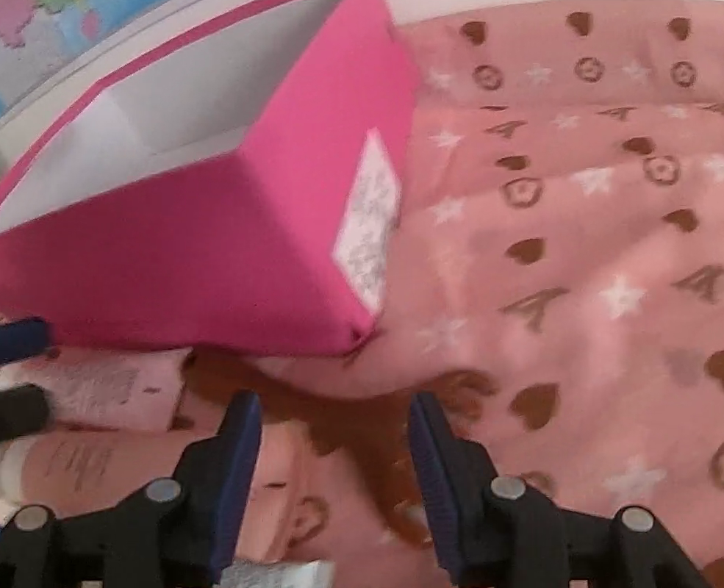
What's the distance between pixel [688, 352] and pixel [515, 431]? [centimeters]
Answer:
around 7 centimeters
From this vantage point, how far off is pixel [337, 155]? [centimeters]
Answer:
around 17 centimeters
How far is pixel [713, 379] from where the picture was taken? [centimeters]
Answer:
around 12 centimeters
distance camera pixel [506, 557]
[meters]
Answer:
around 0.07 meters
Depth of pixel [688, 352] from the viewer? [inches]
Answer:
around 5 inches
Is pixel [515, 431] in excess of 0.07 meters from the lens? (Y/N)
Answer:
Y
